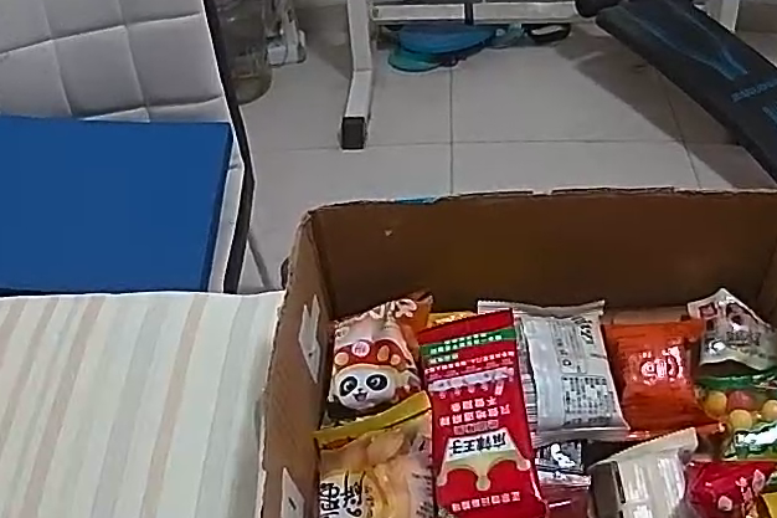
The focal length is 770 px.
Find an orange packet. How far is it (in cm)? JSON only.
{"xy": [649, 367], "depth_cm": 44.1}
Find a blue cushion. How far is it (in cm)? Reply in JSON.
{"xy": [72, 201], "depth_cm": 95.1}
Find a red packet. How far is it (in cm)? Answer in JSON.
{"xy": [478, 424], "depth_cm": 40.9}
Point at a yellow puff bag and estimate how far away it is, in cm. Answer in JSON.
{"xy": [364, 511], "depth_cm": 38.9}
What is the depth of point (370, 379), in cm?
45.5
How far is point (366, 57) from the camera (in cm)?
196.8
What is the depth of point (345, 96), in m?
2.006
